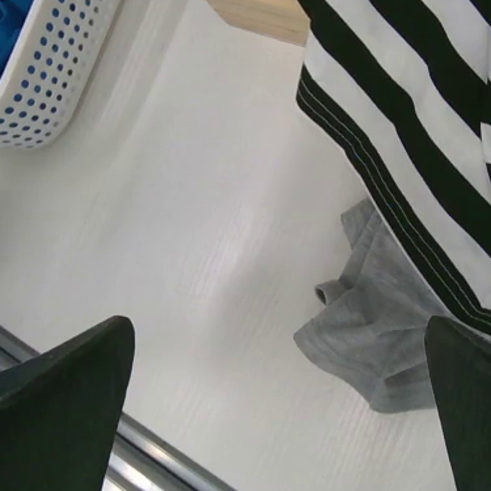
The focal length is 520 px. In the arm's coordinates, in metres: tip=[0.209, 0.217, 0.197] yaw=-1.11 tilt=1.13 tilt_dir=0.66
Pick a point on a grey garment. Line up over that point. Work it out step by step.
Grey garment: pixel (365, 337)
Where the gripper would land: (390, 348)
Error right in the picture ≈ -0.013 m
Error up in the picture ≈ 0.006 m
Picture right, in the arm's axes = (cos(yaw), sin(yaw)) = (cos(-1.11), sin(-1.11)) = (0.445, -0.896)
Picture up, in the arm's axes = (-sin(yaw), cos(yaw)) = (0.896, 0.445)
Move = error right × picture right + error up × picture up = -0.013 × (0.445, -0.896) + 0.006 × (0.896, 0.445) = (0.000, 0.014) m
Goal = tip + move = (0.209, 0.217) + (0.000, 0.014) = (0.209, 0.231) m
Distance to move = √(0.000² + 0.014²) = 0.014 m
Lined up before the move (within 0.02 m)? 0.014 < 0.02, so yes
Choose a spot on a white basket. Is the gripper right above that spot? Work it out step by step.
White basket: pixel (32, 105)
Where the gripper would land: (390, 348)
Error right in the picture ≈ -0.263 m
Error up in the picture ≈ 0.188 m
Picture right, in the arm's axes = (cos(yaw), sin(yaw)) = (cos(-1.11), sin(-1.11)) = (0.445, -0.896)
Picture up, in the arm's axes = (-sin(yaw), cos(yaw)) = (0.896, 0.445)
Move = error right × picture right + error up × picture up = -0.263 × (0.445, -0.896) + 0.188 × (0.896, 0.445) = (0.051, 0.319) m
Goal = tip + move = (0.209, 0.217) + (0.051, 0.319) = (0.260, 0.536) m
Distance to move = √(0.051² + 0.319²) = 0.323 m
Lined up (within 0.02 m)? 0.323 ≥ 0.02, so no
